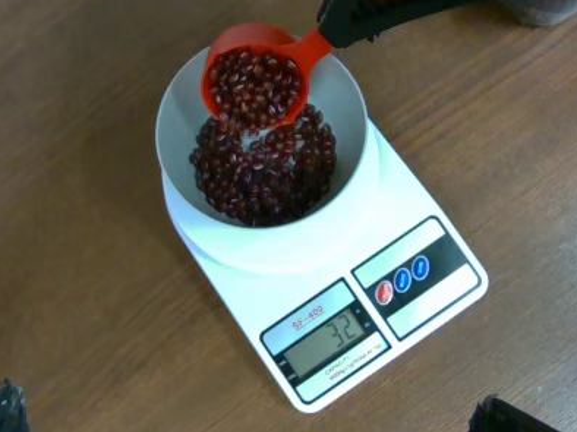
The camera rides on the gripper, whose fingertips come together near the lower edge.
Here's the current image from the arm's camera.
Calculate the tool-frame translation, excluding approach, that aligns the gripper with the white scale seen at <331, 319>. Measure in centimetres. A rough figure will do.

5cm right / 10cm down

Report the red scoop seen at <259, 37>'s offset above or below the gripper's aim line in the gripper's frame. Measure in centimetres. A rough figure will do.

6cm up

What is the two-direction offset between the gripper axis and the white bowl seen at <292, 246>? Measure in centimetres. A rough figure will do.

2cm right / 6cm down

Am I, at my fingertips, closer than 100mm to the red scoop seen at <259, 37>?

no

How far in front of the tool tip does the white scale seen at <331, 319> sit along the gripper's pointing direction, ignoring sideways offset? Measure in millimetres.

around 188mm

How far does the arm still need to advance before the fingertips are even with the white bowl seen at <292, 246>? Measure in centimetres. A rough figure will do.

around 20cm

